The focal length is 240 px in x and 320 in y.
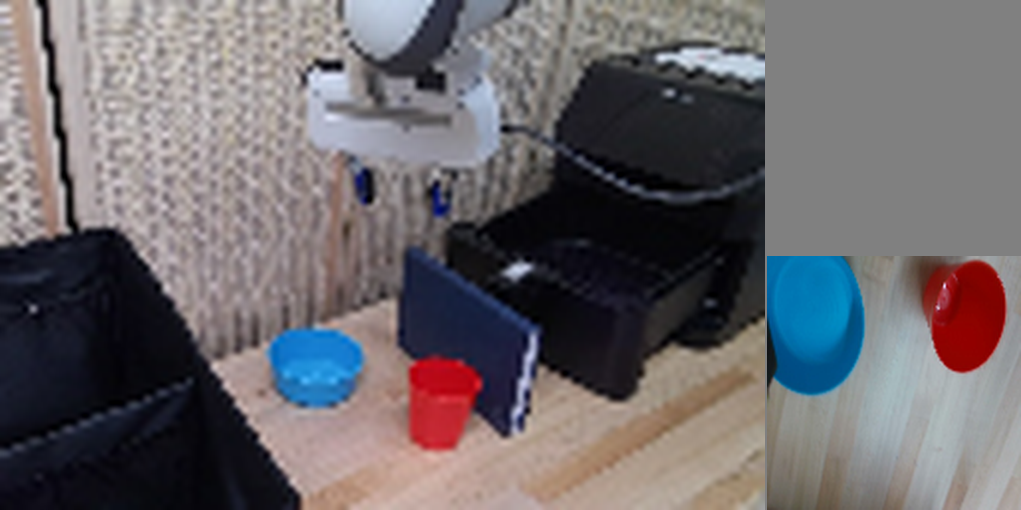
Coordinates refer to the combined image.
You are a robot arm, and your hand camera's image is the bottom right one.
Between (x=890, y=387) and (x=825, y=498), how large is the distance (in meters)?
0.162

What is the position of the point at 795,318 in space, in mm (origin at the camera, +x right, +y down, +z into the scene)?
(-115, -56, 289)

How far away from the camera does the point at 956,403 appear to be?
0.350 metres

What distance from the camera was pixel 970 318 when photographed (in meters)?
0.285

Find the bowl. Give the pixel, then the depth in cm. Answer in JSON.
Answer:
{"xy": [811, 324], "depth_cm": 29.3}

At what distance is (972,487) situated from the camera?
400mm

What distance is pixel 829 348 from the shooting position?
303 millimetres

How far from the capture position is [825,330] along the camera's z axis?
0.298 m

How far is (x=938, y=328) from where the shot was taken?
0.992 ft

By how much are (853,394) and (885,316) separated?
0.088m

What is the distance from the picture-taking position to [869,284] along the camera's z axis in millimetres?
295

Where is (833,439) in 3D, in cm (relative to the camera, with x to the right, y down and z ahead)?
(-8.5, 6.0, 34.2)

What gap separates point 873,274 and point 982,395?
0.643 feet

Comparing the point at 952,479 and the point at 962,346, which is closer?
the point at 962,346

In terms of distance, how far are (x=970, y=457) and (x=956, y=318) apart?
17.1cm

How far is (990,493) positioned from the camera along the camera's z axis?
0.407 metres

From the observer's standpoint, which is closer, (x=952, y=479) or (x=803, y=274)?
(x=803, y=274)
